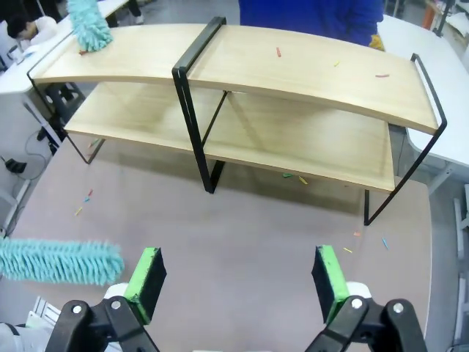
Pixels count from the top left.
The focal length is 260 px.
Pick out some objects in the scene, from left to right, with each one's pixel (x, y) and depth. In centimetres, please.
1. blue fluffy duster: [43, 261], 39.2 cm
2. blue fluffy duster: [92, 32], 43.9 cm
3. white table: [450, 79], 91.8 cm

